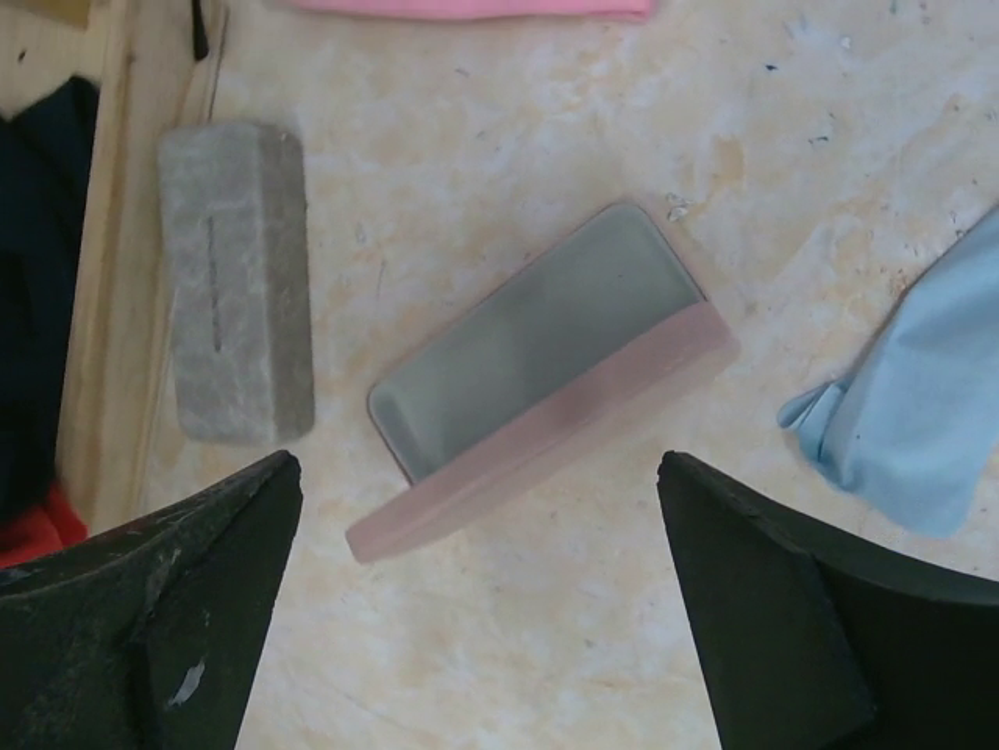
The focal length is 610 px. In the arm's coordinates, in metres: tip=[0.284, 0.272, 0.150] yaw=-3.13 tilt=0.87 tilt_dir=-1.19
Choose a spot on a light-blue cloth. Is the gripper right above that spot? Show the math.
Light-blue cloth: at (921, 413)
Going straight down, the gripper lands at: (550, 431)
Error right in the image ≈ 0.120 m
Error up in the image ≈ 0.004 m
Image right, in the arm's axes = (cos(yaw), sin(yaw)) = (cos(-3.13), sin(-3.13)) = (-1.000, -0.012)
Image up, in the arm's axes = (-sin(yaw), cos(yaw)) = (0.012, -1.000)
Move = error right × image right + error up × image up = 0.120 × (-1.000, -0.012) + 0.004 × (0.012, -1.000) = (-0.120, -0.005) m
Target = tip + move = (0.284, 0.272) + (-0.120, -0.005) = (0.164, 0.267) m
Length of the move = √((-0.120)² + (-0.005)²) = 0.120 m
Lined up (within 0.02 m)? 0.120 ≥ 0.02, so no
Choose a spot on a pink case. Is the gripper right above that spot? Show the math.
Pink case: at (547, 377)
Going straight down, the gripper lands at: (550, 431)
Error right in the image ≈ -0.027 m
Error up in the image ≈ 0.011 m
Image right, in the arm's axes = (cos(yaw), sin(yaw)) = (cos(-3.13), sin(-3.13)) = (-1.000, -0.012)
Image up, in the arm's axes = (-sin(yaw), cos(yaw)) = (0.012, -1.000)
Move = error right × image right + error up × image up = -0.027 × (-1.000, -0.012) + 0.011 × (0.012, -1.000) = (0.027, -0.011) m
Target = tip + move = (0.284, 0.272) + (0.027, -0.011) = (0.311, 0.261) m
Length of the move = √(0.027² + (-0.011)²) = 0.029 m
Lined up (within 0.02 m)? 0.029 ≥ 0.02, so no
